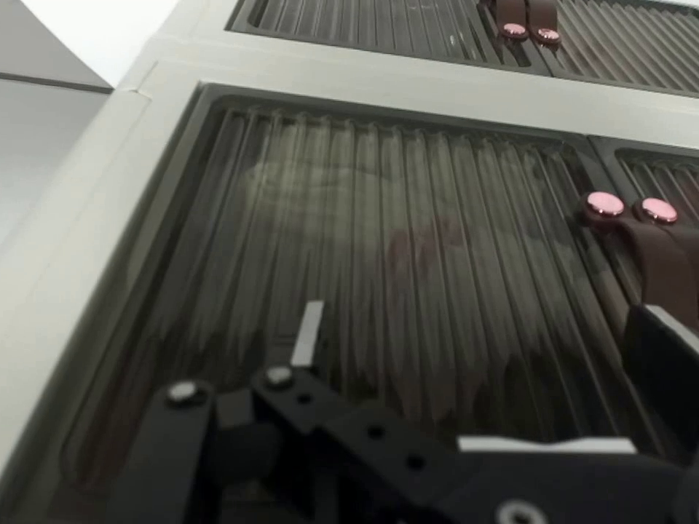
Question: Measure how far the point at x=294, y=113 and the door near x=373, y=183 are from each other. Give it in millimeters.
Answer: Just about 63 mm.

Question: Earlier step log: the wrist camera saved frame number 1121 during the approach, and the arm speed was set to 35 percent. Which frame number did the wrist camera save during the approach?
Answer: Frame number 1121.

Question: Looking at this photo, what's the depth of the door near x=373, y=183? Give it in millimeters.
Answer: The depth is 234 mm.

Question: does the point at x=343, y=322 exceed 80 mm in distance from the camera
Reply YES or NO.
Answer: YES.

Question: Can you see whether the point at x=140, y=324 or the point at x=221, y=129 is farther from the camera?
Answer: The point at x=221, y=129 is further away.

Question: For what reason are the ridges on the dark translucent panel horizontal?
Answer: They are not; they run vertically.

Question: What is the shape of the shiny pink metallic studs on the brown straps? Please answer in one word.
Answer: Round

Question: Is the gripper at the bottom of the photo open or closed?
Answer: It is open.

